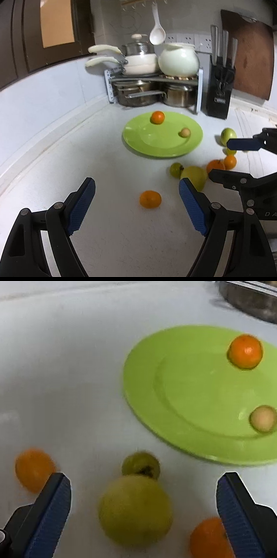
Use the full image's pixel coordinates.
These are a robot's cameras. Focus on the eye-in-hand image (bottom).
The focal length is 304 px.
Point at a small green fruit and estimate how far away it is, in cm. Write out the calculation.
Location: (140, 465)
Edge pixels: (123, 461), (160, 466)
Span in the image = √((160 - 123)² + (466 - 461)²) = 37 px
True span ≈ 2.8 cm
Depth = focal length · true span / span in the image = 304 · 2.8 / 37 = 23.0 cm
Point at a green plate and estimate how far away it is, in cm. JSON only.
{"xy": [189, 447], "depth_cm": 24.5}
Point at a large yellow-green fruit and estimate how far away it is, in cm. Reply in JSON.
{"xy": [134, 511], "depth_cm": 17.2}
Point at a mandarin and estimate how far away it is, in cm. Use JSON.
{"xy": [244, 352], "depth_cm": 33.6}
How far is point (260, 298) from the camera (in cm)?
44.5
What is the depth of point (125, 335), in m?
0.402
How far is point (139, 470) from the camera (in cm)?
21.9
